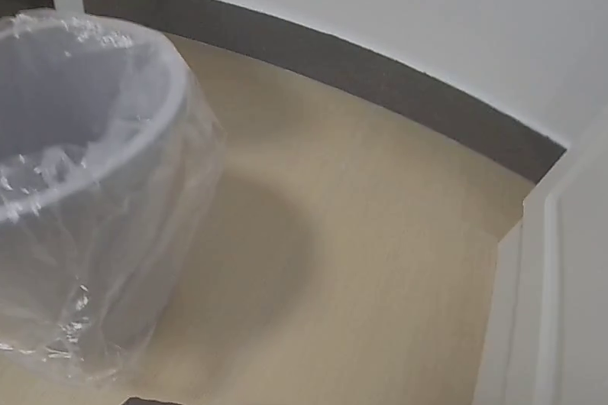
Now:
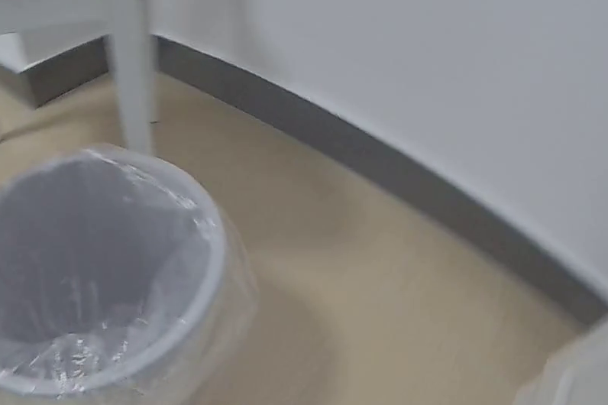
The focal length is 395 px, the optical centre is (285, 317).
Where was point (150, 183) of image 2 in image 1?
[93, 34]
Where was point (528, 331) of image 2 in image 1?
[494, 196]
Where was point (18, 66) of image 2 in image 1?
out of view
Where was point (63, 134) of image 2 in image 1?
out of view
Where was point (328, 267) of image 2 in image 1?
[284, 155]
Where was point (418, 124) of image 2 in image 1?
[351, 9]
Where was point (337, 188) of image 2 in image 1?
[277, 87]
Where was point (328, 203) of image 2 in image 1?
[271, 100]
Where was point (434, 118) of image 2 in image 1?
out of view
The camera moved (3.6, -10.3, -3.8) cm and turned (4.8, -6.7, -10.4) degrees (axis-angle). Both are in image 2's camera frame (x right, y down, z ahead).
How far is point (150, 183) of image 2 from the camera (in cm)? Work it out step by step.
In image 1: (93, 34)
Lens distortion: too large to triangulate
Estimated depth ≈ 31.3 cm
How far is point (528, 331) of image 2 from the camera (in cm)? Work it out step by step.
In image 1: (494, 196)
Lens distortion: too large to triangulate
Estimated depth ≈ 60.2 cm
